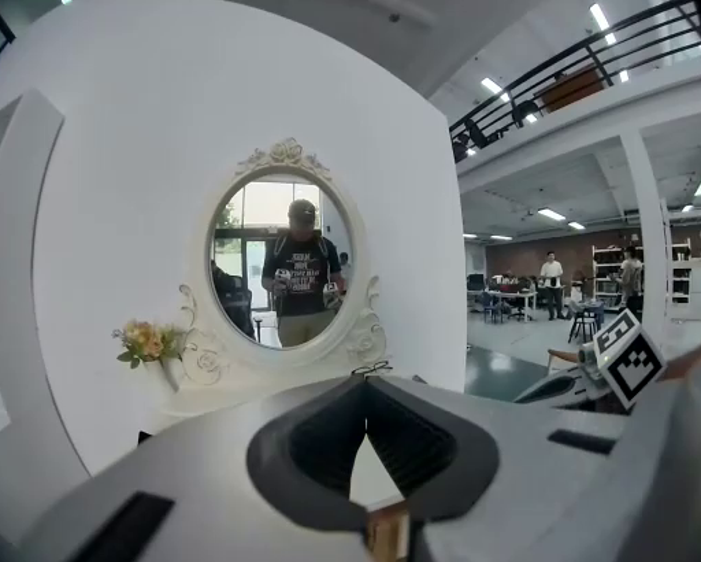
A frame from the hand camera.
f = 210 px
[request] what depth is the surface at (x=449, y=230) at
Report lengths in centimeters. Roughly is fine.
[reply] 86
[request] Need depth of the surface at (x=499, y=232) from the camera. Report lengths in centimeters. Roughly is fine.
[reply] 491
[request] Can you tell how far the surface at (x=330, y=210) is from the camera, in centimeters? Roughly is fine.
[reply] 66
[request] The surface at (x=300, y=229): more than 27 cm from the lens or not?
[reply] yes
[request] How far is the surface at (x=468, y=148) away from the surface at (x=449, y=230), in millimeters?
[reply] 3406
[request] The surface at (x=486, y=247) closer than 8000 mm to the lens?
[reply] yes
